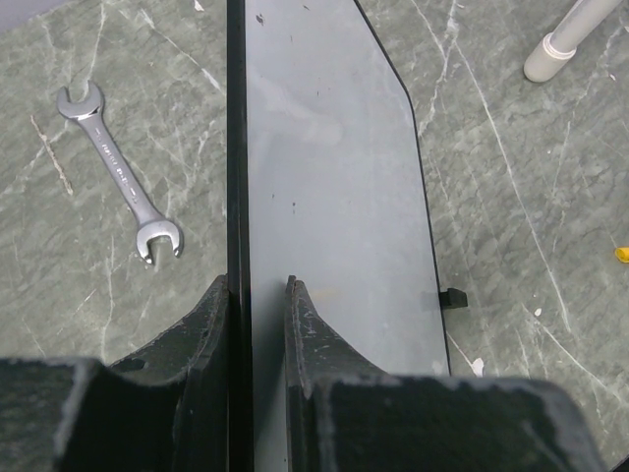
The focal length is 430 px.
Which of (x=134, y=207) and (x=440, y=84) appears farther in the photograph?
(x=440, y=84)

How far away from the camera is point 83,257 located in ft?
1.26

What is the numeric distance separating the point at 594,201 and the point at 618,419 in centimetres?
20.7

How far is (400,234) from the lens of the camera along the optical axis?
303mm

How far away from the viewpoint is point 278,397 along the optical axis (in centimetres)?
12.5

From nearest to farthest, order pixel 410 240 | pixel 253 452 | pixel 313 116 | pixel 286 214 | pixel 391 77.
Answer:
pixel 253 452 → pixel 286 214 → pixel 313 116 → pixel 410 240 → pixel 391 77

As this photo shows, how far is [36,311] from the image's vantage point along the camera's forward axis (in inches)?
14.47

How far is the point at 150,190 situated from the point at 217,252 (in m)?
0.09

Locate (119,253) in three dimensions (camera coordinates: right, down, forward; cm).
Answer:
(-18.6, 1.6, 39.0)

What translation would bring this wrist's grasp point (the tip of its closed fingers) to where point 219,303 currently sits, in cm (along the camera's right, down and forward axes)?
(-0.8, 0.0, -3.5)

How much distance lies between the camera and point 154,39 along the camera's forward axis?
0.46 metres

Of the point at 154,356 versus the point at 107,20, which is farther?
the point at 107,20

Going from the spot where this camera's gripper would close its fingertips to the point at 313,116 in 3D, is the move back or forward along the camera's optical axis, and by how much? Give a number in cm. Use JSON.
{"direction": "forward", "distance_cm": 5.1}

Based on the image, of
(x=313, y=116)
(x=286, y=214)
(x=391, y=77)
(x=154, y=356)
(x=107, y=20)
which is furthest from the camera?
(x=107, y=20)

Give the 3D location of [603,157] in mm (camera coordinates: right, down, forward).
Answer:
(303, -82, 468)

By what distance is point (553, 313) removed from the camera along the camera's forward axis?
414 mm

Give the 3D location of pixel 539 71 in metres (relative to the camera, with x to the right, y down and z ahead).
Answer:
(0.236, -0.174, 0.465)

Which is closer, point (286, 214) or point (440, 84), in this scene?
point (286, 214)

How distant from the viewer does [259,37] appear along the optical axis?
6.47 inches

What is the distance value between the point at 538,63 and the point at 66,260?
0.52 metres

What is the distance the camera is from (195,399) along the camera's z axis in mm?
63

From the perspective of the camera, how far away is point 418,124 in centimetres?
46.1

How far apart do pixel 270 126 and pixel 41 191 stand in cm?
35.1

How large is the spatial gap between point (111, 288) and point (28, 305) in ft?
0.25

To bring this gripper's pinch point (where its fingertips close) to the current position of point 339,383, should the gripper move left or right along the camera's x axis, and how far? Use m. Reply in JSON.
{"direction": "right", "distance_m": 0.020}

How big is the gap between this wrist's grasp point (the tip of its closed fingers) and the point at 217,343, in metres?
0.06

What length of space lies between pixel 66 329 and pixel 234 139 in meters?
0.32
